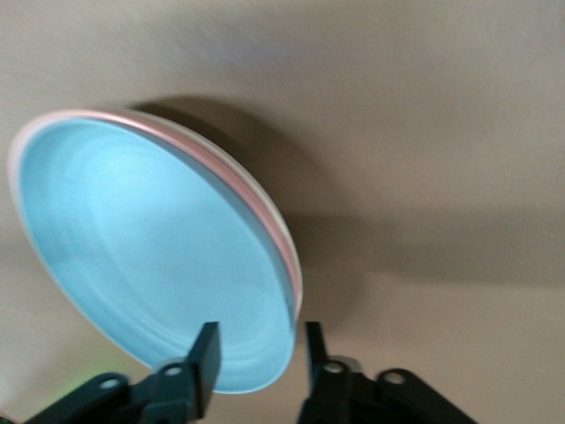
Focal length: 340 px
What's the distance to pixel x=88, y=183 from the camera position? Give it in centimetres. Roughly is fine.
The distance between the camera and pixel x=88, y=183 comes out to 21 centimeters.

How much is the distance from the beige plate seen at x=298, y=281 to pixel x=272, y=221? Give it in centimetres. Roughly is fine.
The 3D distance between the beige plate seen at x=298, y=281 and pixel x=272, y=221 comes to 4 centimeters.

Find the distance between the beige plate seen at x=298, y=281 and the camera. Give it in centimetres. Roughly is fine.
The beige plate seen at x=298, y=281 is at a depth of 17 centimeters.

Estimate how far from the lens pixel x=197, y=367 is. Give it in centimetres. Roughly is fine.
The scene depth at pixel x=197, y=367 is 12 centimeters.

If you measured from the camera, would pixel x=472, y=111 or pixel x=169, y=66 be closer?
Pixel x=472, y=111 and pixel x=169, y=66 differ in depth, and the closer of them is pixel x=472, y=111.

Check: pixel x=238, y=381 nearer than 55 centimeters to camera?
yes

